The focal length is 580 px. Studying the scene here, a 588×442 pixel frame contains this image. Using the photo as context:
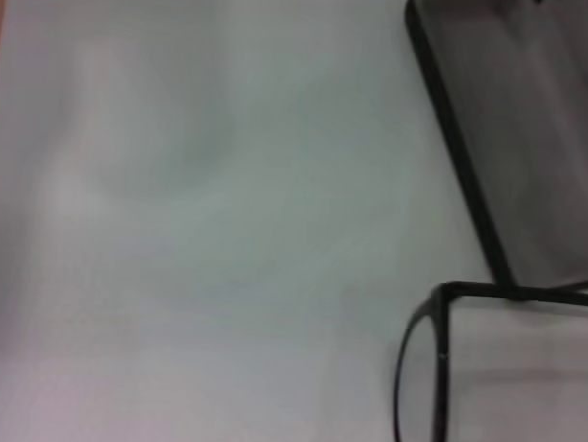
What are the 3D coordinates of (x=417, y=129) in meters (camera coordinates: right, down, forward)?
(0.061, -0.045, 0.286)

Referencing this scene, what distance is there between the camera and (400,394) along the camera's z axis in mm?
239

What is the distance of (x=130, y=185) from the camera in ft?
0.841

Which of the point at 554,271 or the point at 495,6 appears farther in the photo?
the point at 495,6

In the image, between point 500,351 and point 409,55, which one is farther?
point 409,55

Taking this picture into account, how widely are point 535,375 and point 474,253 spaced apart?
5.8cm

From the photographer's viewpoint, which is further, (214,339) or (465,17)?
(465,17)

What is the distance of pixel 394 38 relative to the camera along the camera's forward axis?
0.302 metres

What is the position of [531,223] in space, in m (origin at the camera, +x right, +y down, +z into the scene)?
(0.110, 0.001, 0.269)

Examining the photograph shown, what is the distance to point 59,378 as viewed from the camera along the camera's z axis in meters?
0.225

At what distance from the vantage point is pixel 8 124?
0.260m

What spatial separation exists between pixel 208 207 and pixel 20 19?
5.14 inches

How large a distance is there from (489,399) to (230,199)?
139 millimetres

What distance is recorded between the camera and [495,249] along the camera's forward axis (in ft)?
0.855

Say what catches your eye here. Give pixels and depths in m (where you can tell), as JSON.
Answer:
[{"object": "glasses", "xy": [423, 374]}, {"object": "case", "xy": [522, 134], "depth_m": 0.284}]

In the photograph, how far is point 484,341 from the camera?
9.86 inches

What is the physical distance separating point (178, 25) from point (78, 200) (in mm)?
101

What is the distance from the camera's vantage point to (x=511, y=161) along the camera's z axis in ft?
0.916
